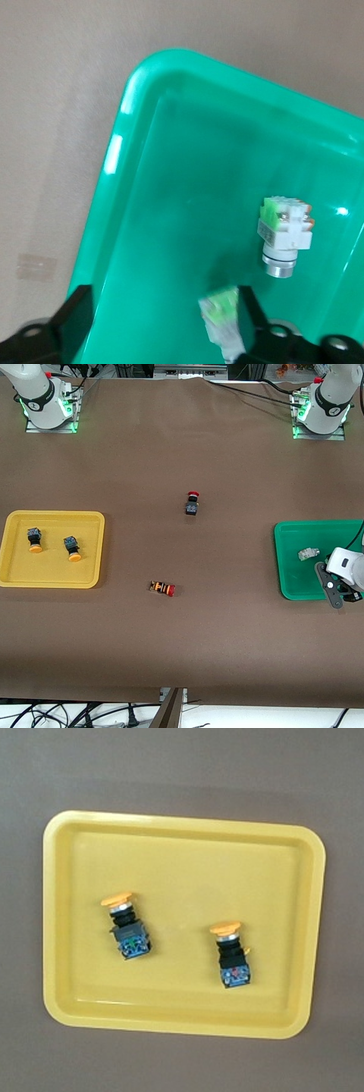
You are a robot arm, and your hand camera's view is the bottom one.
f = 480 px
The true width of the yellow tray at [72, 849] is 0.337 meters.
